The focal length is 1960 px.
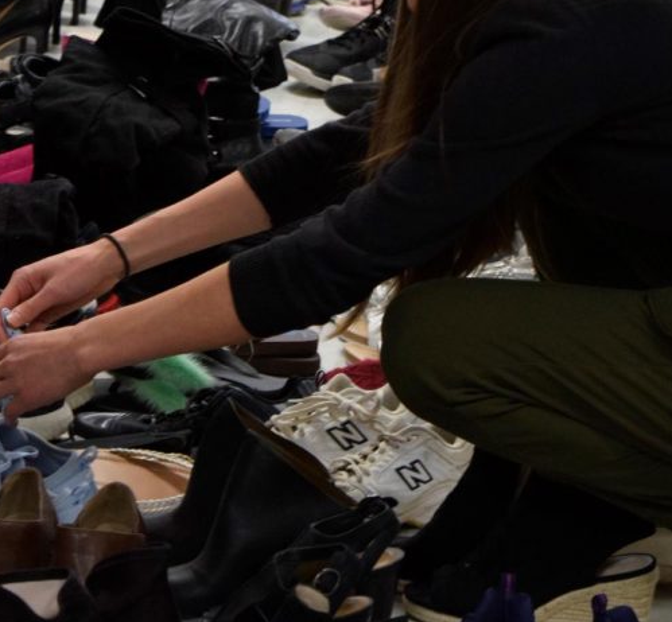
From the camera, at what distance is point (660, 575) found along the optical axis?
229 centimetres

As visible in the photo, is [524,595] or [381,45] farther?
[381,45]

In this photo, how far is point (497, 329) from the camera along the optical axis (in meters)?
2.05

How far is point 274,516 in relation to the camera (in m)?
2.04

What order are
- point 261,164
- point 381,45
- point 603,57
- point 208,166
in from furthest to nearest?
point 381,45 → point 208,166 → point 261,164 → point 603,57

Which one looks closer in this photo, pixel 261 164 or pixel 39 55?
pixel 261 164

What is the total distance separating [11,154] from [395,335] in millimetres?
1181

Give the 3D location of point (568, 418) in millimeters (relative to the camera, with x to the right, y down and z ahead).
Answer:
(244, 112, 2067)

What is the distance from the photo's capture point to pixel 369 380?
2531 mm

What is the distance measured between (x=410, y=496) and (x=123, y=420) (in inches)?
15.5

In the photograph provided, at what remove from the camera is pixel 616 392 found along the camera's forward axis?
2029 millimetres

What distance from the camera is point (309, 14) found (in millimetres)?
4728

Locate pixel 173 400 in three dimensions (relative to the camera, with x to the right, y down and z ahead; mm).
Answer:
(-211, 116, 2548)

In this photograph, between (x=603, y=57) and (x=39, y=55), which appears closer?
(x=603, y=57)

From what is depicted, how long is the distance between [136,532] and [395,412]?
1.46ft

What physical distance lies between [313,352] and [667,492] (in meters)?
0.72

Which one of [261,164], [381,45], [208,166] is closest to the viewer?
[261,164]

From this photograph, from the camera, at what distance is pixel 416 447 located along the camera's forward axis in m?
2.31

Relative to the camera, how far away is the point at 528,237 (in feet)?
7.24

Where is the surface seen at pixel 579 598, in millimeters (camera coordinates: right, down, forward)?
(265, 313, 2159)

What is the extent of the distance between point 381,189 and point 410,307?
21 cm

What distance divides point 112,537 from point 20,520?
0.31 ft

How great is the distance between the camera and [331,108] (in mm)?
3993
